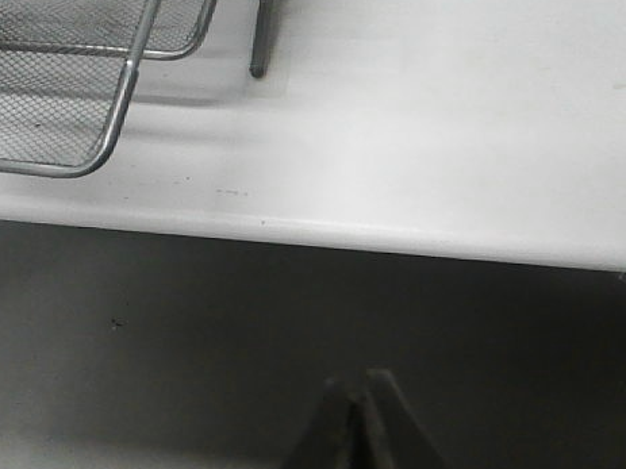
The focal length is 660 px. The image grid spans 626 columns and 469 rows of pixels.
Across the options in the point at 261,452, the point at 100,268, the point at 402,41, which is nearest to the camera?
the point at 402,41

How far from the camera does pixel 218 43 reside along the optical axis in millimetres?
482

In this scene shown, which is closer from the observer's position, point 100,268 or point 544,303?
point 544,303

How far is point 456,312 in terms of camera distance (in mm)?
1133

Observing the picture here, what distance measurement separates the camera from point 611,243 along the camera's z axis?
38.4 centimetres

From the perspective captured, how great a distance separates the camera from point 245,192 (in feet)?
1.398

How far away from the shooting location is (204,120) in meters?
0.454

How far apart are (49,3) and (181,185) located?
7.43 inches

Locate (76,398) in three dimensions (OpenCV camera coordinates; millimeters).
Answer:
(-407, 283, 1178)

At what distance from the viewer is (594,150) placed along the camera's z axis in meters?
0.412

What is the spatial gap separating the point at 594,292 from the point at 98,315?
0.874 metres

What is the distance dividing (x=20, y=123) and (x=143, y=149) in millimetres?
89

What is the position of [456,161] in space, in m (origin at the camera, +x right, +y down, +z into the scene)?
(0.091, -0.046, 0.420)

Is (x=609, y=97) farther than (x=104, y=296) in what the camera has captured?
No

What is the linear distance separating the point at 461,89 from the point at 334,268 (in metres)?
0.726

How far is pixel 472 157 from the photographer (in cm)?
41.9

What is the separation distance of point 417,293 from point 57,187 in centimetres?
80.0

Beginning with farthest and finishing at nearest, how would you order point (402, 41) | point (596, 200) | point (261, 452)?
point (261, 452)
point (402, 41)
point (596, 200)

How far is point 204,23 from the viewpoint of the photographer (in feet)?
1.364

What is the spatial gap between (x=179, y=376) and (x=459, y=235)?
34.23 inches

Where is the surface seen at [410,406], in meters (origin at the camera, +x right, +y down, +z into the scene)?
(0.160, 0.283, 1.086)

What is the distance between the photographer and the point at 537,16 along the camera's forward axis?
465 millimetres

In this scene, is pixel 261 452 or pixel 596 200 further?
pixel 261 452
